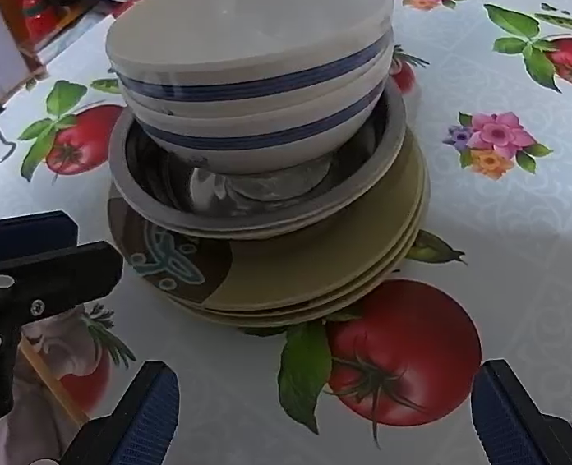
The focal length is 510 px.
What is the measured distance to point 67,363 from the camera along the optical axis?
225mm

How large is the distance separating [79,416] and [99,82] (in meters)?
0.260

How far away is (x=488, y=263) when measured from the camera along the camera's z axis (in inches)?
8.78

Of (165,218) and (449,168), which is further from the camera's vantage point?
(449,168)

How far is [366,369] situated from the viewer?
0.669 ft

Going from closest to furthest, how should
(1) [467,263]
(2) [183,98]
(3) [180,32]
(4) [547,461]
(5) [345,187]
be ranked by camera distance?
(4) [547,461], (2) [183,98], (5) [345,187], (3) [180,32], (1) [467,263]

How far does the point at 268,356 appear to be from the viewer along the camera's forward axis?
0.214 m

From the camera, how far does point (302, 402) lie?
7.85 inches

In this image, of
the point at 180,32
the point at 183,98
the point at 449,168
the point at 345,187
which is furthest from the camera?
the point at 449,168

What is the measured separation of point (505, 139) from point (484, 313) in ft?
0.370

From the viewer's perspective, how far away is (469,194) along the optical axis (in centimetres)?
24.8

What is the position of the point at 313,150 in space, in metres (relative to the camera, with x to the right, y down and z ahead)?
(0.010, -0.029, 0.178)

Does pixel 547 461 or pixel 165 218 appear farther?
pixel 165 218

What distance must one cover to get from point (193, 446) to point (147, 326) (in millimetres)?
64

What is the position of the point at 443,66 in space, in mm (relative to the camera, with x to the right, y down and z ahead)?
(103, -111, 312)

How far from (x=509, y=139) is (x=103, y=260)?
0.737 ft

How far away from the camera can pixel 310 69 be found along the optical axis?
149mm

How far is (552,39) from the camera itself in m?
0.319

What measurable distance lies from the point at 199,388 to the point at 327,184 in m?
0.102

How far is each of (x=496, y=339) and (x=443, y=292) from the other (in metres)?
0.033

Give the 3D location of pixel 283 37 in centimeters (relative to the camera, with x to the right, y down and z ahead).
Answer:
(-0.2, -8.3, 20.5)

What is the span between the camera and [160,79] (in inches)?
5.97
